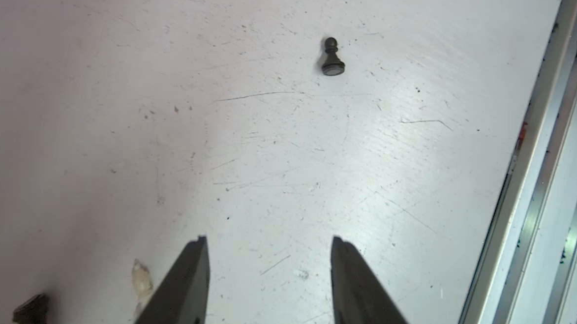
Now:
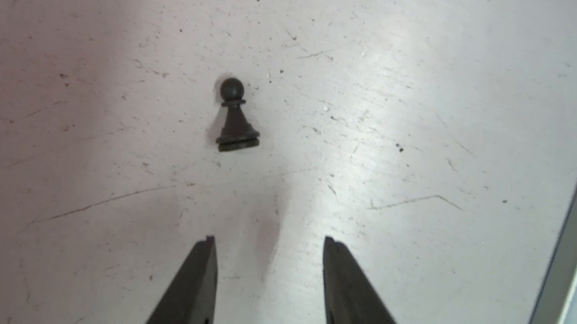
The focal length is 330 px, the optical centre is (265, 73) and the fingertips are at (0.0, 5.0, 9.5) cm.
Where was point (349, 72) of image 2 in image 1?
[391, 45]
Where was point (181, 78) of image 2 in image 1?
[303, 36]
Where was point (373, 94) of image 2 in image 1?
[404, 59]
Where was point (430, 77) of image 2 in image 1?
[435, 56]
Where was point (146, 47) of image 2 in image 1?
[287, 18]
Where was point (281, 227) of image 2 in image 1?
[349, 125]
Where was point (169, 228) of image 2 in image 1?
[288, 115]
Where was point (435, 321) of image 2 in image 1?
[436, 197]
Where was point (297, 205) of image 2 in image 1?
[359, 114]
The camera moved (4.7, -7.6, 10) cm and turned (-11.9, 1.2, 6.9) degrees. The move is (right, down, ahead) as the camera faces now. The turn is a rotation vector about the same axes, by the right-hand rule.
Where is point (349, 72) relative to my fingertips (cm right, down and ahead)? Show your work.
Match in image 1: (391, 45)
Lens distortion: small
Without the rotation = (391, 45) rotated by (11.9, -1.2, -6.9) degrees = (380, -41)
Disparity in y = -41 - 72 = -113 px
Pixels from centre = -41 - 73 = -114 px
Depth = (focal length · move down - pixels from centre · move ahead) / disparity = (330 · (-7.6) - (-114) · 10) / (-113) = (-2508 - (-1140)) / (-113) = -1368 / (-113) = 12.1 cm
Right of the camera = (x - centre x) · depth / focal length = (349 - 265) · 12.1 / 330 = 3.1 cm
Down from the camera = (y - centre y) · depth / focal length = (72 - 73) · 12.1 / 330 = 0.0 cm
From the fingertips = (right, down, depth) - fingertips = (3.1, 0.0, 12.1) - (0.0, 5.0, 9.5) = (3.1, -5.0, 2.6) cm
Between the fingers? no
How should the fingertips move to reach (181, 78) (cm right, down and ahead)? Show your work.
Match in image 1: (303, 36)
Lens distortion: small
Without the rotation = (303, 36) rotated by (11.9, -1.2, -6.9) degrees = (288, -40)
Disparity in y = -40 - 78 = -118 px
Pixels from centre = -40 - 73 = -113 px
Depth = (focal length · move down - pixels from centre · move ahead) / disparity = (330 · (-7.6) - (-113) · 10) / (-118) = (-2508 - (-1130)) / (-118) = -1378 / (-118) = 11.7 cm
Right of the camera = (x - centre x) · depth / focal length = (181 - 265) · 11.7 / 330 = -3.0 cm
Down from the camera = (y - centre y) · depth / focal length = (78 - 73) · 11.7 / 330 = 0.2 cm
From the fingertips = (right, down, depth) - fingertips = (-3.0, 0.2, 11.7) - (0.0, 5.0, 9.5) = (-3.0, -4.8, 2.2) cm
Between the fingers? no
